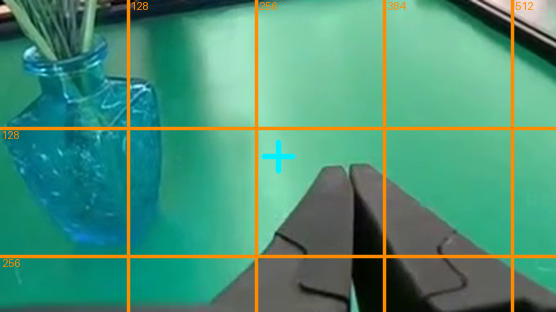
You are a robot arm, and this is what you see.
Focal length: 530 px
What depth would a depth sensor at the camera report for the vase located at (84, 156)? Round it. around 12 in
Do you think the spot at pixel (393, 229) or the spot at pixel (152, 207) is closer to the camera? the spot at pixel (393, 229)
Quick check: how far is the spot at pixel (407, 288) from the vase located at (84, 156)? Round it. around 10 in
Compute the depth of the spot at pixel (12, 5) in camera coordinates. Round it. around 10 in
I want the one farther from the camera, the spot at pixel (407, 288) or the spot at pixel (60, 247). the spot at pixel (60, 247)
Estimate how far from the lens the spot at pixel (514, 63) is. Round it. around 20 in
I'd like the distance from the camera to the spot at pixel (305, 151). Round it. around 16 in
